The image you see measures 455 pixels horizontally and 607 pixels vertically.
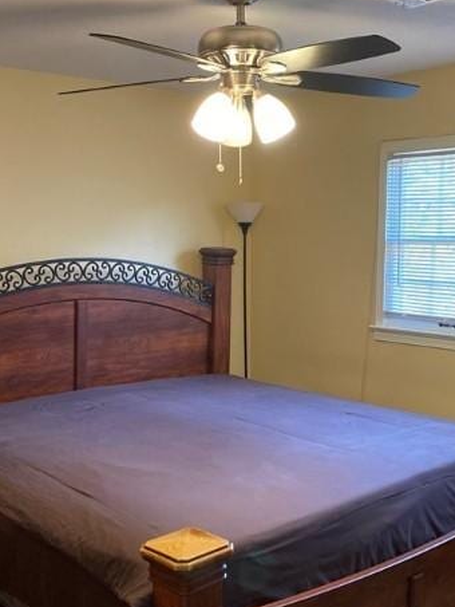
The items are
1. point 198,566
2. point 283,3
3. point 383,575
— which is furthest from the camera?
point 283,3

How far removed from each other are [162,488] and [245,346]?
8.52 feet

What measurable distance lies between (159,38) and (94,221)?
129 centimetres

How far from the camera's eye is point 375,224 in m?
4.26

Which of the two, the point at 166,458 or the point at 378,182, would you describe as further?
the point at 378,182

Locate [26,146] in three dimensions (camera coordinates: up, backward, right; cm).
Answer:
(79, -397, -102)

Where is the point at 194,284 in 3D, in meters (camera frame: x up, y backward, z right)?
(0.11, -4.52, -0.19)

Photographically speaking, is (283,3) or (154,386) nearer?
(283,3)

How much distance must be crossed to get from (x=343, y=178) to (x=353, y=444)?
76.6 inches

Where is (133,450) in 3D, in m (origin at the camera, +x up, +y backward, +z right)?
(-0.55, -2.87, -0.35)

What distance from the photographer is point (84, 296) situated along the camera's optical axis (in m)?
4.00

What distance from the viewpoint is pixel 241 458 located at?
2.77m

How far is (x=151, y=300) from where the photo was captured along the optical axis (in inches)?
168

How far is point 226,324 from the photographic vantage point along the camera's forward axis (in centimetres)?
459

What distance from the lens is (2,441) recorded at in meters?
2.97

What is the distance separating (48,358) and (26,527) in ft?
5.29

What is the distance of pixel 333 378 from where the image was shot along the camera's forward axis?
452 centimetres

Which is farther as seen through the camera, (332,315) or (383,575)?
(332,315)

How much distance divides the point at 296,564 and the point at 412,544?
525 millimetres

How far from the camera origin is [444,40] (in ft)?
11.1

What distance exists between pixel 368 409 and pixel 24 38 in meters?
2.19

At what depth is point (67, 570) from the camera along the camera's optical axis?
85.2 inches

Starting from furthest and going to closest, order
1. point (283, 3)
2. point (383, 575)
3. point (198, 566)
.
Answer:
point (283, 3) > point (383, 575) > point (198, 566)
